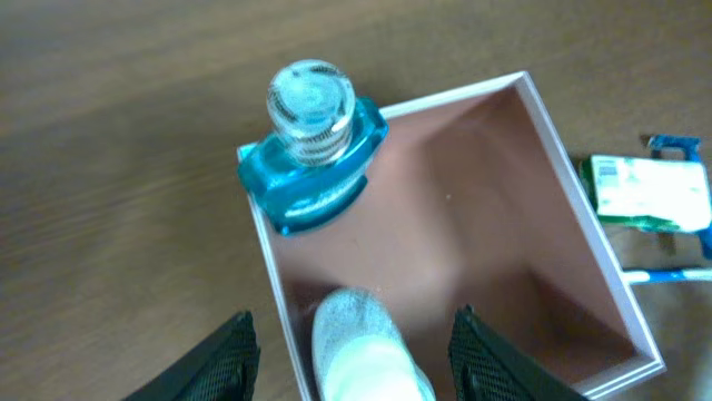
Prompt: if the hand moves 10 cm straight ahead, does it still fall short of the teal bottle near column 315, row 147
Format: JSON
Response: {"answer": false}

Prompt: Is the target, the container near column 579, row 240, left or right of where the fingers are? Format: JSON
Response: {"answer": "right"}

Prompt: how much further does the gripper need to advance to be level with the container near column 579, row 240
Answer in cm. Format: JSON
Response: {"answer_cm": 12.9}

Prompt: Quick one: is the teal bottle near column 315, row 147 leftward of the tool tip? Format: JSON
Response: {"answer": true}

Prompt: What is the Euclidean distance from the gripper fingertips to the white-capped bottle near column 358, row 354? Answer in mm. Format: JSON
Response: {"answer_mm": 73}

